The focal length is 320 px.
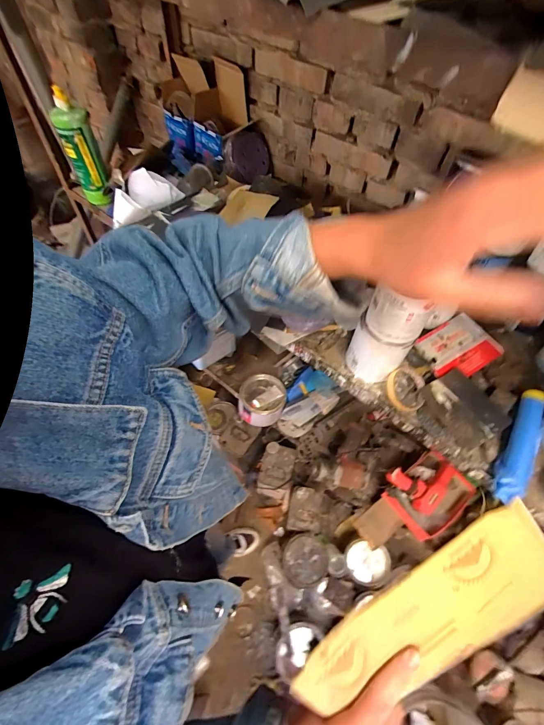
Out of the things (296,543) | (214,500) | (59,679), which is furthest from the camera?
(296,543)

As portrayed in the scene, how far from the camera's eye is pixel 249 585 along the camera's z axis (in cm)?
124.7

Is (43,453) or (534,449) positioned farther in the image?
(534,449)

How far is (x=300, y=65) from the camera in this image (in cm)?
83.6

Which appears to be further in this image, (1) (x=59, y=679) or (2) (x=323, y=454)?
(2) (x=323, y=454)

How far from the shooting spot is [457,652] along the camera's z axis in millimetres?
273

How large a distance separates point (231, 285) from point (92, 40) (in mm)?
1391

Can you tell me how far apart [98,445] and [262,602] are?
1320 mm

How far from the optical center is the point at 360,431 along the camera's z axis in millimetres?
976

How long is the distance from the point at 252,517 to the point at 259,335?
98.6 cm

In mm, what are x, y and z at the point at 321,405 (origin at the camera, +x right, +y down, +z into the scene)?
(164, 144, 1083)

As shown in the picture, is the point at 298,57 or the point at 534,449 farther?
the point at 298,57

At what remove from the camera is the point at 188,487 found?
30.6 cm

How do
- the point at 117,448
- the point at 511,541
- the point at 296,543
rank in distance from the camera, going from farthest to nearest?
the point at 296,543 > the point at 511,541 > the point at 117,448

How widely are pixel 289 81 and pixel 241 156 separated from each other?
0.814ft

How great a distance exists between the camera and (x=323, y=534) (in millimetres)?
1384

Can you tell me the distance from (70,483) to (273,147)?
1135 mm

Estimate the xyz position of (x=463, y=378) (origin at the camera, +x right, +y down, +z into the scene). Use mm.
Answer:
(392, 33, 662)

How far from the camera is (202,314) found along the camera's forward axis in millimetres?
349

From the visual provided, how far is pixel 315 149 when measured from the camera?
95.0cm

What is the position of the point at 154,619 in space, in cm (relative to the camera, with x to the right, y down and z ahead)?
(-8.8, 19.3, 24.2)

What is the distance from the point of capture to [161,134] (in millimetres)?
1351

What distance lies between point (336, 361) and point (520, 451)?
37.4 centimetres
